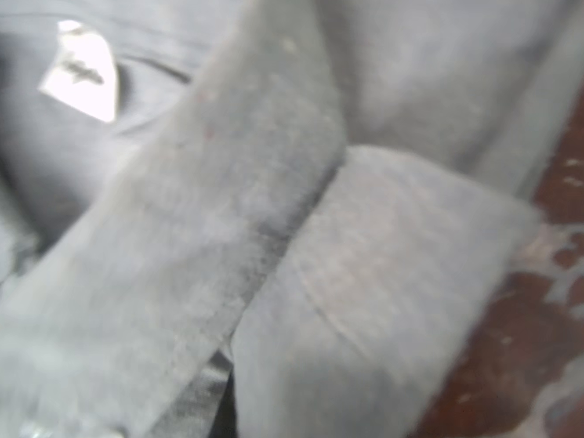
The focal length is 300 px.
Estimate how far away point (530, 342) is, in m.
0.082
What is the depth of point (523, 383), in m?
0.083
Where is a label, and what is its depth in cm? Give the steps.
Location: (81, 70)
Opposite edges: (75, 109), (98, 33)
Apparent size = √((98 − 75)² + (109 − 33)²) = 79 px
Real size ≈ 2.3 cm
Depth = focal length × real size ÷ apparent size = 300 × 2.3 ÷ 79 = 8.7 cm
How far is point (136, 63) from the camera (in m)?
0.087
